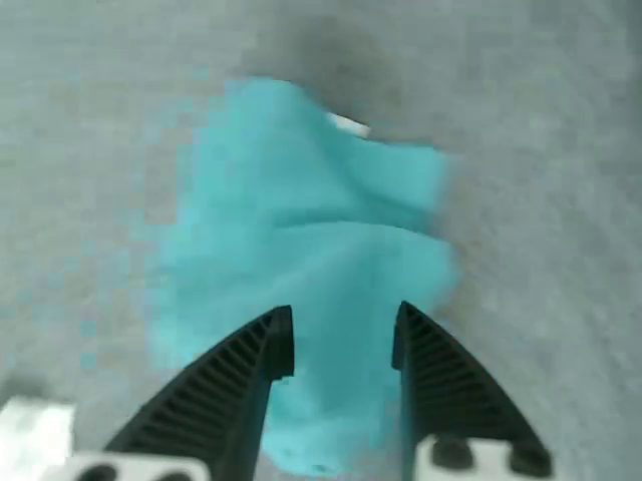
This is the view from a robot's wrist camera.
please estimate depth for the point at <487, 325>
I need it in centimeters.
Around 24.9 cm.
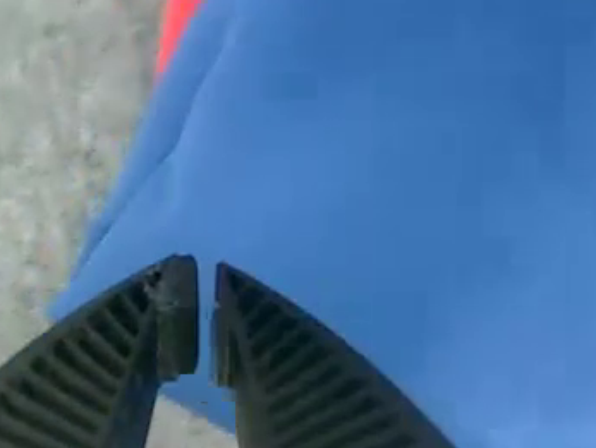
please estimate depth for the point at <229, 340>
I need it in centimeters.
Around 11.7 cm.
